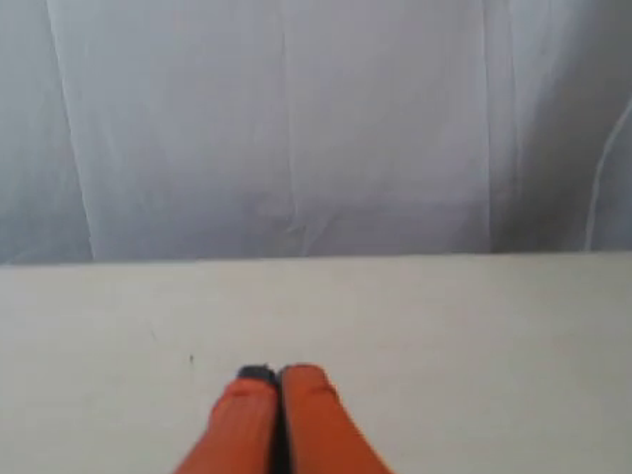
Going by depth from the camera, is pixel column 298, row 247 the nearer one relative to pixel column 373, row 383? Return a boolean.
False
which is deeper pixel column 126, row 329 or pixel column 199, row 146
Pixel column 199, row 146.
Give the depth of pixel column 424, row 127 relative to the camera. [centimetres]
Roughly 78.0 centimetres.
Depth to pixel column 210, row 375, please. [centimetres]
Roughly 53.4 centimetres.
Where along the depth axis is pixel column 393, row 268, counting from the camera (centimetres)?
Roughly 70.8 centimetres.
